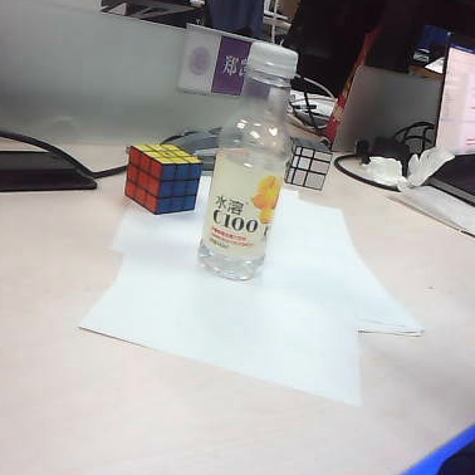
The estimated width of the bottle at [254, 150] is 59 mm.
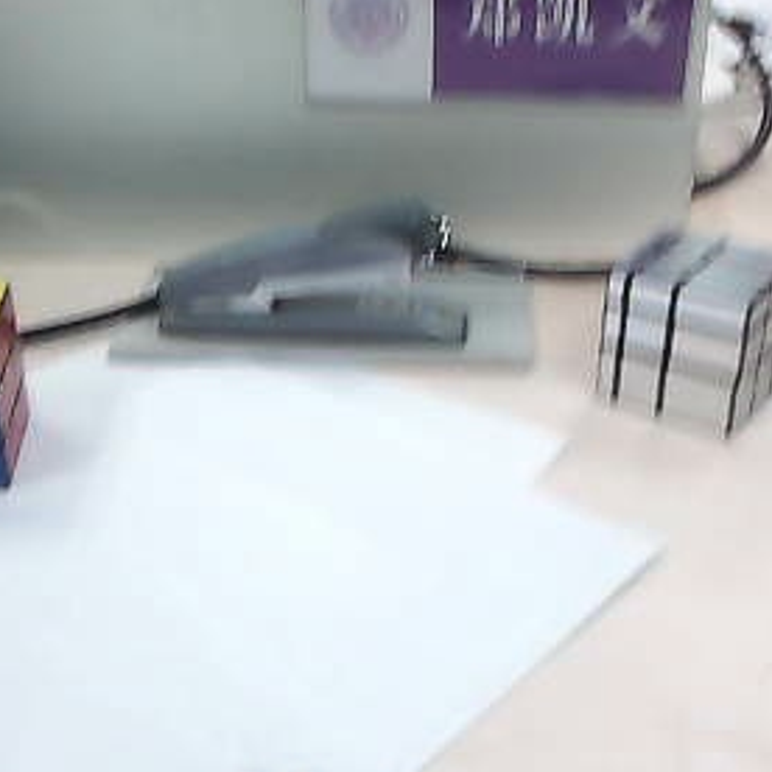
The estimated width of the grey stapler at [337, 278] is 48 mm.
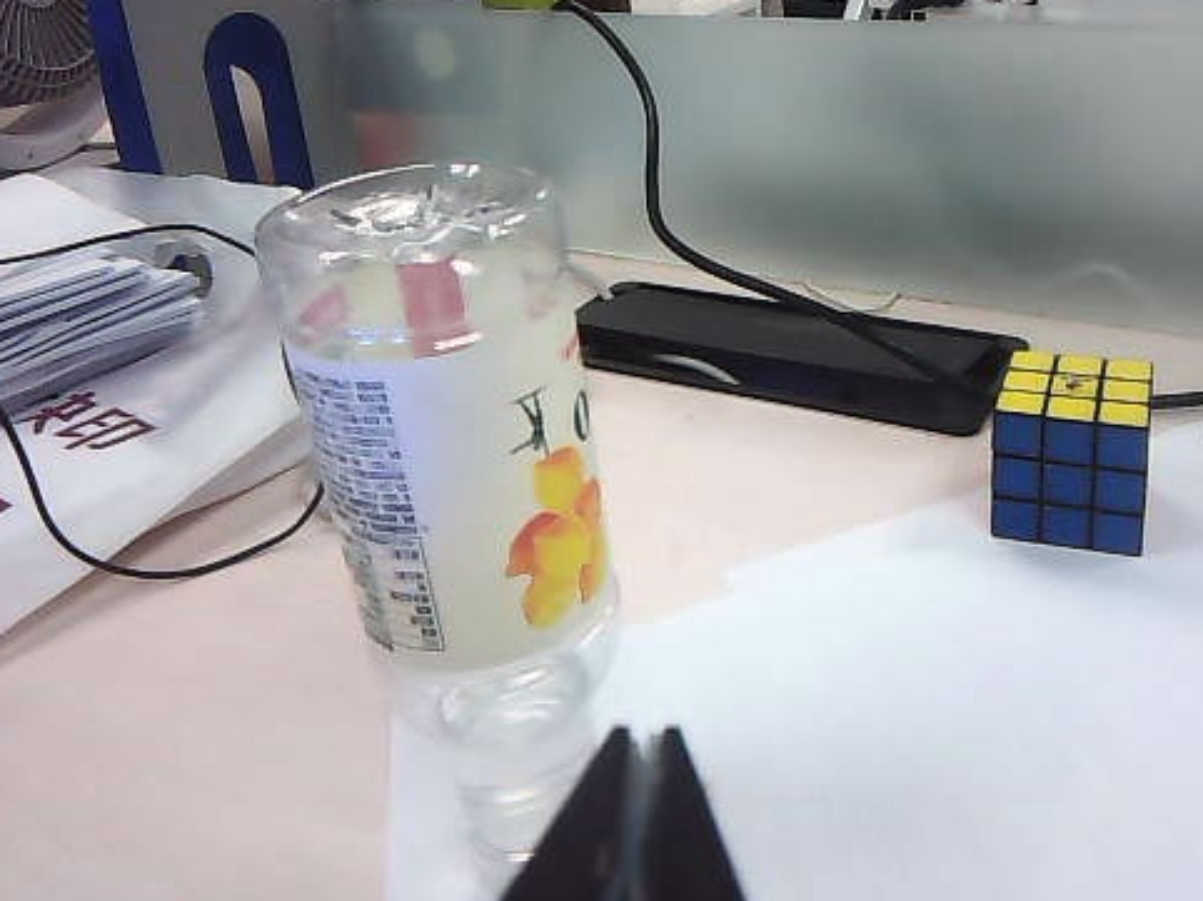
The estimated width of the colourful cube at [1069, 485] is 56 mm.
